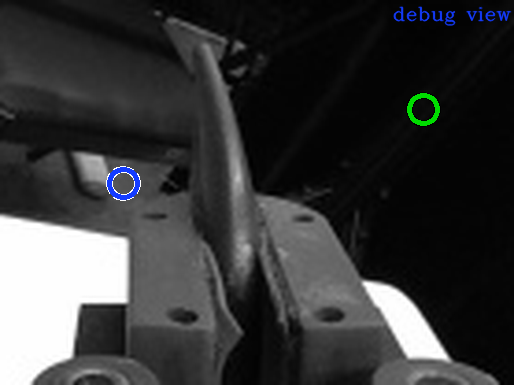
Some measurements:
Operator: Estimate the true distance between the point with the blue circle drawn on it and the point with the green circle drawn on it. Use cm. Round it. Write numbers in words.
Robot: Sixty-three centimetres.
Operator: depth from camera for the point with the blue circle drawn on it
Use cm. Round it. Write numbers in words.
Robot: One hundred sixty-six centimetres.
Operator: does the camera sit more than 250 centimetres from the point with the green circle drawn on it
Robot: No.
